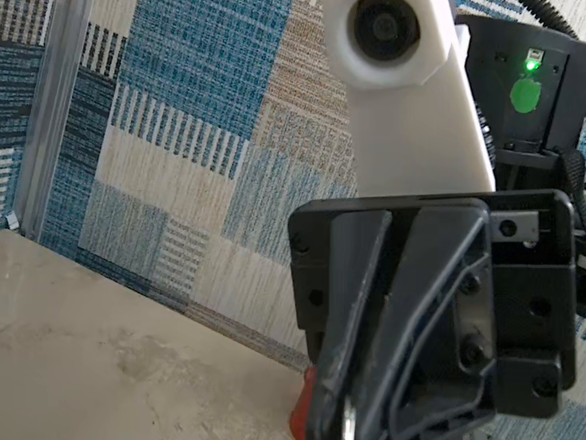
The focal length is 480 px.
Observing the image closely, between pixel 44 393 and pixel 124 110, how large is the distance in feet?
1.271

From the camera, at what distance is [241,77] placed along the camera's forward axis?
68.3 cm

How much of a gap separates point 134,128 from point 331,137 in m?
0.298

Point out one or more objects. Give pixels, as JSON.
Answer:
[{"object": "thin split ring", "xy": [350, 424]}]

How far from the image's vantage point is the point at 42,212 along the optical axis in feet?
2.671

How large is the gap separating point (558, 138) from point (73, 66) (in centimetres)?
71.3

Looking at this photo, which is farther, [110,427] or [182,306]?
[182,306]

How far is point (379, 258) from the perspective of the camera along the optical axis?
0.147 m

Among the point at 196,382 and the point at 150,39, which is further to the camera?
the point at 150,39

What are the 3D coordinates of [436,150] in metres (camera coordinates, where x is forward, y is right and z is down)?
(0.166, 0.051, -0.023)

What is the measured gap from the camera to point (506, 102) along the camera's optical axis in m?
0.209

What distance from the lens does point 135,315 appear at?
26.80 inches

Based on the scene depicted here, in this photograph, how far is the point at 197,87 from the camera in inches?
27.70

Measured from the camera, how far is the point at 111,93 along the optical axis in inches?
29.21

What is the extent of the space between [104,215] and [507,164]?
695 mm

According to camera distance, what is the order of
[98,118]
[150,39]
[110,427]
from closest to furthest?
[110,427] < [150,39] < [98,118]

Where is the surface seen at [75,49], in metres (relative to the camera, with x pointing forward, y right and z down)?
(0.736, -0.312, -0.234)

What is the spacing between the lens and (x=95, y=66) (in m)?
0.739
